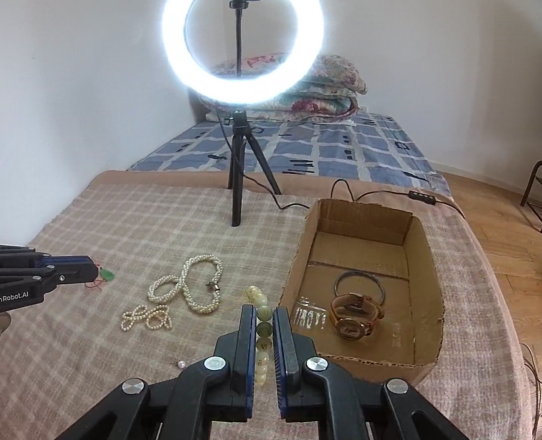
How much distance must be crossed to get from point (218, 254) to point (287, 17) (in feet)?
4.922

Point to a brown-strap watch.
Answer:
(356, 317)

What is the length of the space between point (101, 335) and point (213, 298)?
166 millimetres

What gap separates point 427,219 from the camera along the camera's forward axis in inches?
18.32

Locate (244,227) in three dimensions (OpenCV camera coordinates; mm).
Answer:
(-46, 13, 454)

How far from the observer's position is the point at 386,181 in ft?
2.099

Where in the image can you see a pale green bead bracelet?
(261, 330)

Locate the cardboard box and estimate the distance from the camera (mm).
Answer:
(425,295), 273 mm

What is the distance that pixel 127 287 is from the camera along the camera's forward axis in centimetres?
33.9

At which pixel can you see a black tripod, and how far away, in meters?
(237, 168), 0.457 meters

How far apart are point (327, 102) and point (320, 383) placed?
3.831 ft

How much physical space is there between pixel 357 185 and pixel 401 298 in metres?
0.327

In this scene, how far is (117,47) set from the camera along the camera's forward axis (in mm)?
605

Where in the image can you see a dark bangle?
(361, 284)

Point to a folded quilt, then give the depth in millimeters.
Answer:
(313, 86), 1017 millimeters

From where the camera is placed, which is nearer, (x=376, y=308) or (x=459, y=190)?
(x=376, y=308)

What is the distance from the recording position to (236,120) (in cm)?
43.7

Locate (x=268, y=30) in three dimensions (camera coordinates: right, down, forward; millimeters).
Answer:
(-2, -1138, 1277)

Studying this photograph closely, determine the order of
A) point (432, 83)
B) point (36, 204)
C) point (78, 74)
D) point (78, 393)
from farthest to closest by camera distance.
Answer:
point (432, 83)
point (78, 74)
point (36, 204)
point (78, 393)

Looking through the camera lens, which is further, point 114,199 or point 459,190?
point 459,190

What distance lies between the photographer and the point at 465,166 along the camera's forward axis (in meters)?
1.430

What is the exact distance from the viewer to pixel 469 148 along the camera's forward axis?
1.355 meters

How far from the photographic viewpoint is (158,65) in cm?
83.7
